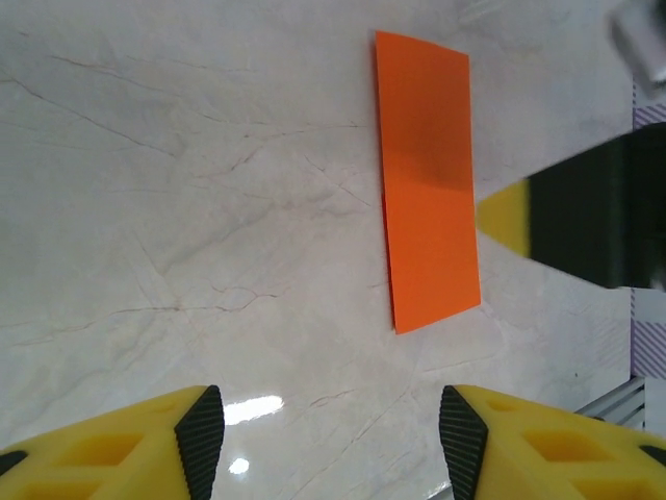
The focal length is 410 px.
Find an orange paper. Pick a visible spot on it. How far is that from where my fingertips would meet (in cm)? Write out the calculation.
Where the fingertips would meet: pixel (330, 406), depth: about 9.3 cm
Orange paper: pixel (421, 77), depth: about 28.7 cm
Forward = object depth - fingertip depth = 28.7 - 9.3 = 19.4 cm
Right of the fingertips: about 6.6 cm
Down from the fingertips: about -15.8 cm
Distance = sqrt(forward^2 + right^2 + down^2) = sqrt(19.4^2 + 6.6^2 + (-15.8)^2) = 25.9 cm
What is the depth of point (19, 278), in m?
0.144
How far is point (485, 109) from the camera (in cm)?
34.3
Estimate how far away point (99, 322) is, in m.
0.161
